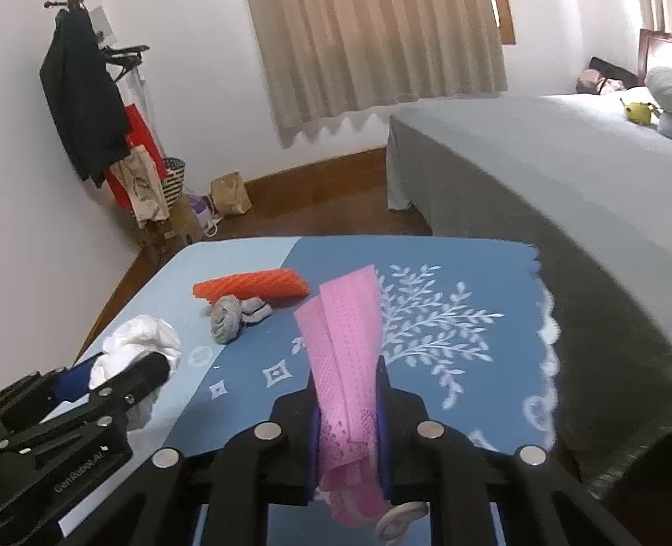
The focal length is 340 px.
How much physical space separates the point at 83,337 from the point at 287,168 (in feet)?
5.234

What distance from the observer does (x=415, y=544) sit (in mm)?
156

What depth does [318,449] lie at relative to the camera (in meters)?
0.085

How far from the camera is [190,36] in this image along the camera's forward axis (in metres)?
1.537

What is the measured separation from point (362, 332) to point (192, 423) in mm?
244

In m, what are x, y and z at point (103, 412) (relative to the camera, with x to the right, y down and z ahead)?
(-0.099, 0.057, 0.108)

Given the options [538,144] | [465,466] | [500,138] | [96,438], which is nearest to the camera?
[465,466]

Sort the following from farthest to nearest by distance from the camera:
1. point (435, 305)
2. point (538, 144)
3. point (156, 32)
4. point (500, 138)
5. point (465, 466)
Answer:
point (156, 32), point (500, 138), point (538, 144), point (435, 305), point (465, 466)

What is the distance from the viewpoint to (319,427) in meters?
0.088

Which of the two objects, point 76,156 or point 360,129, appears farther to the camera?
point 360,129

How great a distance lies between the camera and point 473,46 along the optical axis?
65.45 inches

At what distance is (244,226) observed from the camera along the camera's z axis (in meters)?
1.985

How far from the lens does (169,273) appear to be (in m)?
0.537

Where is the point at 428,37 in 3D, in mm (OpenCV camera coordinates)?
(548, -1438, 1624)

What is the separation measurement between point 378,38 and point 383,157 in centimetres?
80.0

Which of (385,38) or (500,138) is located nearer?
(500,138)

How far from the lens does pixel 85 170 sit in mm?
1152

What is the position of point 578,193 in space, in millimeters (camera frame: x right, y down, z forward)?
(479, -161, 530)

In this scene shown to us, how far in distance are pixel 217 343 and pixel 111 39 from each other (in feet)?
5.227

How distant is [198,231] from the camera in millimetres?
1931

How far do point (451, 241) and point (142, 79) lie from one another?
2.050 meters

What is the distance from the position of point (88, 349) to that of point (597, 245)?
0.829m

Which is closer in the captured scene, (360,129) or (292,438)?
(292,438)
